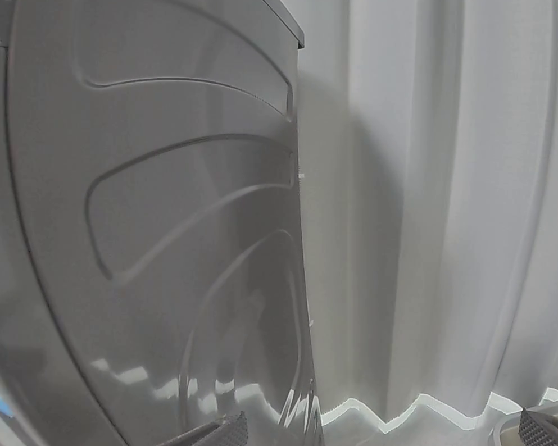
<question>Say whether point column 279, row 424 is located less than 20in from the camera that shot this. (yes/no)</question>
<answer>yes</answer>
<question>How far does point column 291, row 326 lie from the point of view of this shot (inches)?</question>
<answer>It's about 14.7in away.</answer>
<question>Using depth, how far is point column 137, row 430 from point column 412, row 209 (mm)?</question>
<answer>Straight line: 488mm.</answer>
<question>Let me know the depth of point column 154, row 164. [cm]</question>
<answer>That's 15.2cm.</answer>
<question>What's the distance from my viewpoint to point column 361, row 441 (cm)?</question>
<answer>Depth: 57.0cm.</answer>
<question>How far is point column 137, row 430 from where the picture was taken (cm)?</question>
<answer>It's 11.9cm away.</answer>
